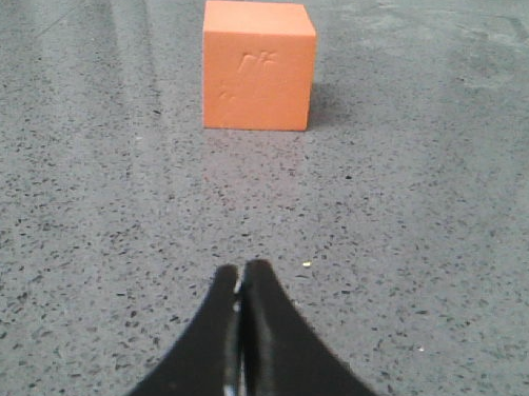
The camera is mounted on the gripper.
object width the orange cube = 2.4 inches
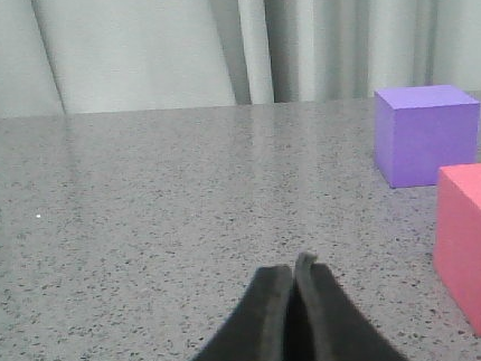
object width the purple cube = 3.0 inches
